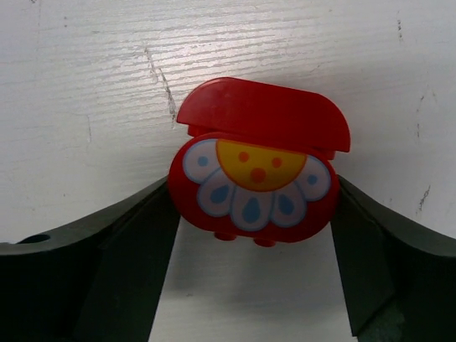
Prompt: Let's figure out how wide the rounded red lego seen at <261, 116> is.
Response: Approx. 0.058m

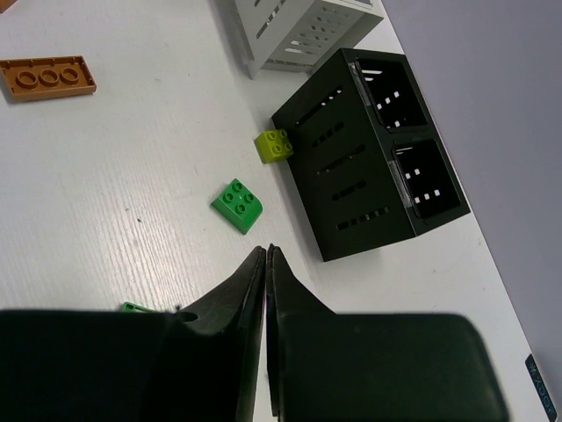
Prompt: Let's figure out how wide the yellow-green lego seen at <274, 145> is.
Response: Approx. 0.037m

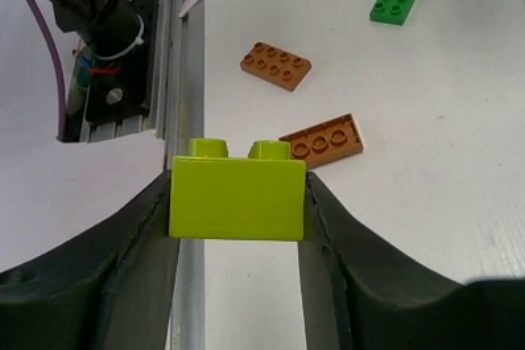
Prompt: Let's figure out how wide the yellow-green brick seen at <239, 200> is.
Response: Approx. 0.020m

